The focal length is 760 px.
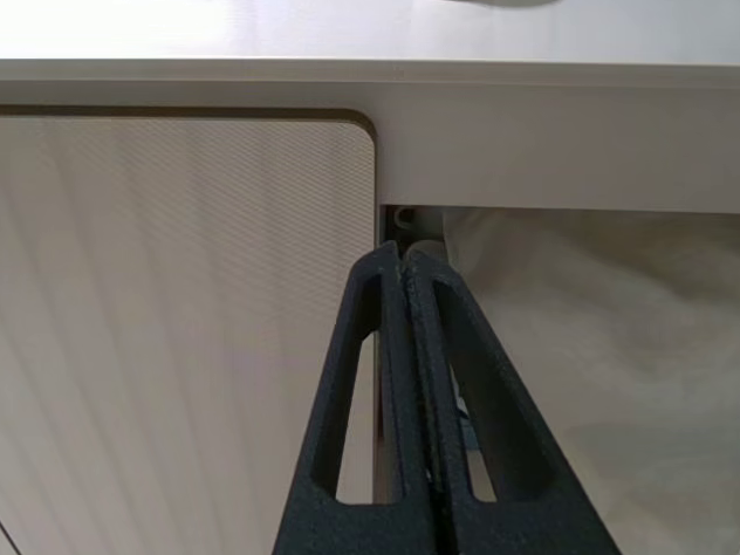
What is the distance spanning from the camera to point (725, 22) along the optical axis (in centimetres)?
46.7

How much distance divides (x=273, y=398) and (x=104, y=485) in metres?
0.231

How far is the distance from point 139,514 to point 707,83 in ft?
2.092

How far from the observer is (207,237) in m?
0.512

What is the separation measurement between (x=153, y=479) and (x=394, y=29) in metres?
0.478

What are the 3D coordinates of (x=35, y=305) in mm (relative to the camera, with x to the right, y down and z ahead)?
(-253, 21, 564)

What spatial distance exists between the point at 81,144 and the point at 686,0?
39.0 cm

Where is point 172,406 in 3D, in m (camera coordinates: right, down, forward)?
(-0.168, 0.110, 0.637)

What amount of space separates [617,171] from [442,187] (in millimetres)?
108

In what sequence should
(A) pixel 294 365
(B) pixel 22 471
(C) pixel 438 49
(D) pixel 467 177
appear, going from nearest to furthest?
(C) pixel 438 49 < (D) pixel 467 177 < (A) pixel 294 365 < (B) pixel 22 471

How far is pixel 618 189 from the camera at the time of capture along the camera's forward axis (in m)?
0.489

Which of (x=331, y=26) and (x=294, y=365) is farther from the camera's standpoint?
(x=294, y=365)

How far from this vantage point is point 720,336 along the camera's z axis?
0.723 m

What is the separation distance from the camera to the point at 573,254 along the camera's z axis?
2.470 feet

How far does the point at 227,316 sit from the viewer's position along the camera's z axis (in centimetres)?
56.0

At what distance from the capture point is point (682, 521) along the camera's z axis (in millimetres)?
756

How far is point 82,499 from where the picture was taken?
2.443ft

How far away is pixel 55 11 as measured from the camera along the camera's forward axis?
0.487 m

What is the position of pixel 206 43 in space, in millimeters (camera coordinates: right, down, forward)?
(-96, -137, 448)

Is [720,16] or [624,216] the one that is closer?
[720,16]

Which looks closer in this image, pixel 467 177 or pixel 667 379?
pixel 467 177

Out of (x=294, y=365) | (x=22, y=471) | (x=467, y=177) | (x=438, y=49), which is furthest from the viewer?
(x=22, y=471)

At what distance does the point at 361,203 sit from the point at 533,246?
1.039 feet
